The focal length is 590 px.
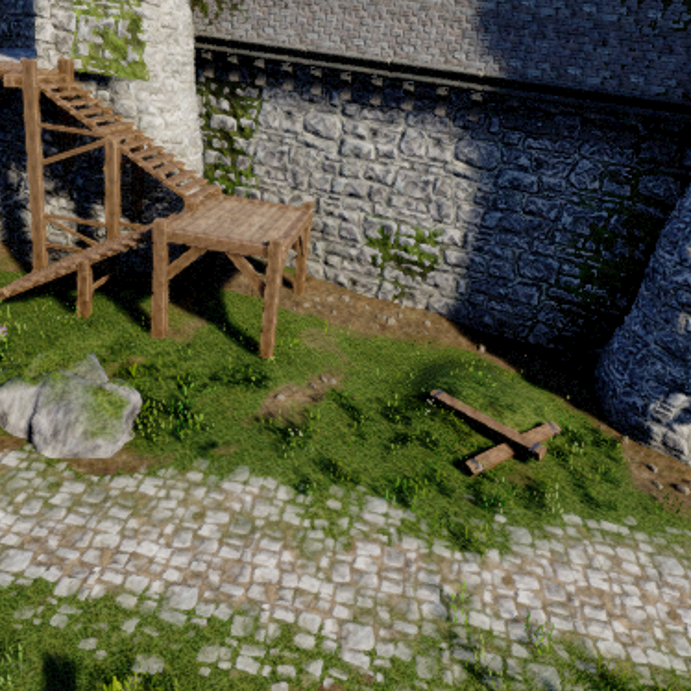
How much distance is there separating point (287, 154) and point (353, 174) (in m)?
2.44

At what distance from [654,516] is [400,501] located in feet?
17.7

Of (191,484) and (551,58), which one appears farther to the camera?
(551,58)

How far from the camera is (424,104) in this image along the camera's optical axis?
16560 millimetres

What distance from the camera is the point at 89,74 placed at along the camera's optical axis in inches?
685

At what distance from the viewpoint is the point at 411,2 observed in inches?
594

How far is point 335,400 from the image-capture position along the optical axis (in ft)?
49.2

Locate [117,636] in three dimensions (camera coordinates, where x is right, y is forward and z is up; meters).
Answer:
(-3.26, 9.12, -4.07)

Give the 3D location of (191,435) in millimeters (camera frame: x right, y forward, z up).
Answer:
(-3304, 13065, -1823)

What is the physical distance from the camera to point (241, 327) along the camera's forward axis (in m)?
17.0

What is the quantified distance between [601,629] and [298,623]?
4.91 metres

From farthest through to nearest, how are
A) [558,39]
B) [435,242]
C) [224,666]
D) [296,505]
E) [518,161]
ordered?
[435,242], [518,161], [558,39], [296,505], [224,666]

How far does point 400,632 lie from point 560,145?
12549mm

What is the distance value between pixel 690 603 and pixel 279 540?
721 cm

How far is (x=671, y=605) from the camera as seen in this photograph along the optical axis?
10910 millimetres

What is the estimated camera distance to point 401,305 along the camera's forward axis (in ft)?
62.9

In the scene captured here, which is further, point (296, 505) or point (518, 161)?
point (518, 161)

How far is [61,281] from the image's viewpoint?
18205 millimetres

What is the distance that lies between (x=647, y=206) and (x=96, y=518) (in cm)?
1488

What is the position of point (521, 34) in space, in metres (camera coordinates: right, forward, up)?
(4.61, 14.42, 8.14)

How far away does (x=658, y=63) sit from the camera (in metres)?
13.6

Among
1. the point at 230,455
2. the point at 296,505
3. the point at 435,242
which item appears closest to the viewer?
the point at 296,505

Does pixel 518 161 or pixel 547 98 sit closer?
pixel 547 98
